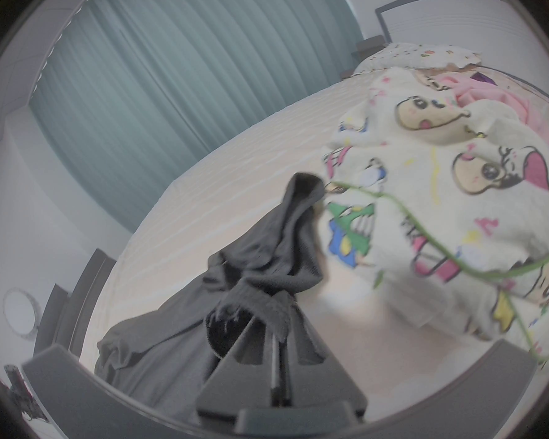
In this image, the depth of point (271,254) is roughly 4.7 inches.
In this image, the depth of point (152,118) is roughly 40.9 inches.
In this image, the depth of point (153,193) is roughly 59.4 inches.
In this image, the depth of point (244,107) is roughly 44.6 inches.
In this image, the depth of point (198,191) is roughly 18.5 inches.
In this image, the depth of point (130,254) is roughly 18.8 inches.
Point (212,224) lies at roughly 10.7 inches from the camera.
